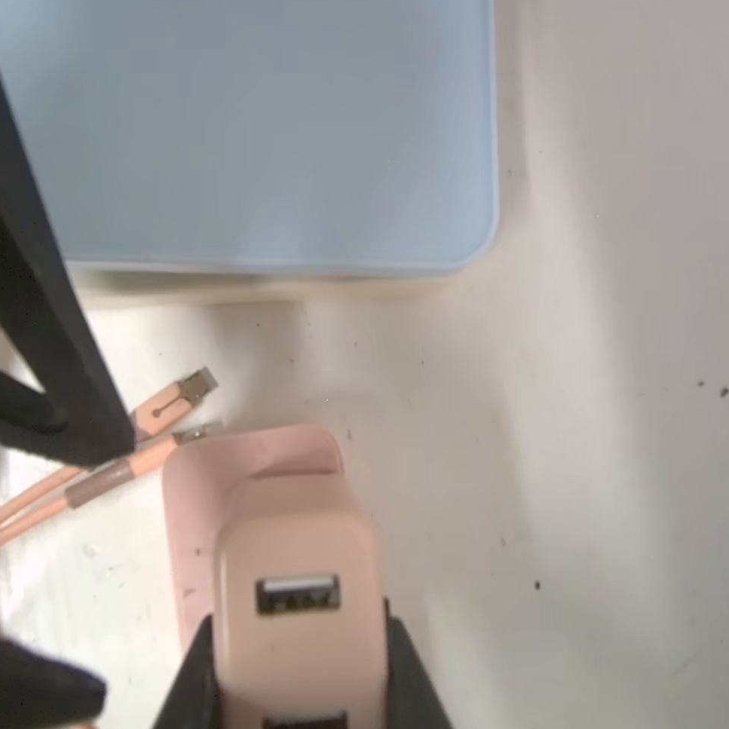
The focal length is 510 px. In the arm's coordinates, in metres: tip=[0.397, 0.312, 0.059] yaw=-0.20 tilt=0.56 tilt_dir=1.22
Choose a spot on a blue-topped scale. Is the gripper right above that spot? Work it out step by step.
Blue-topped scale: pixel (240, 84)
Spot straight below the gripper: (305, 643)
Offset right in the image ~ -0.014 m
Offset up in the image ~ 0.111 m
Image right, in the arm's axes = (cos(yaw), sin(yaw)) = (cos(-0.20), sin(-0.20)) = (0.980, -0.199)
Image up, in the arm's axes = (-sin(yaw), cos(yaw)) = (0.199, 0.980)
Move = offset right * image right + offset up * image up = -0.014 * (0.980, -0.199) + 0.111 * (0.199, 0.980) = (0.008, 0.112) m
New position = tip + move = (0.397, 0.312) + (0.008, 0.112) = (0.405, 0.424) m
Length of the move = sqrt(0.008**2 + 0.112**2) = 0.112 m
Lined up (within 0.02 m)? 0.112 >= 0.02, so no
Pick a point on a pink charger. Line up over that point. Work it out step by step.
Pink charger: pixel (298, 531)
Spot straight below the gripper: (305, 643)
Offset right in the image ~ -0.003 m
Offset up in the image ~ 0.025 m
Image right, in the arm's axes = (cos(yaw), sin(yaw)) = (cos(-0.20), sin(-0.20)) = (0.980, -0.199)
Image up, in the arm's axes = (-sin(yaw), cos(yaw)) = (0.199, 0.980)
Move = offset right * image right + offset up * image up = -0.003 * (0.980, -0.199) + 0.025 * (0.199, 0.980) = (0.002, 0.025) m
New position = tip + move = (0.397, 0.312) + (0.002, 0.025) = (0.399, 0.337) m
Length of the move = sqrt(0.002**2 + 0.025**2) = 0.025 m
Lined up before the move (within 0.02 m)? 0.025 >= 0.02, so no
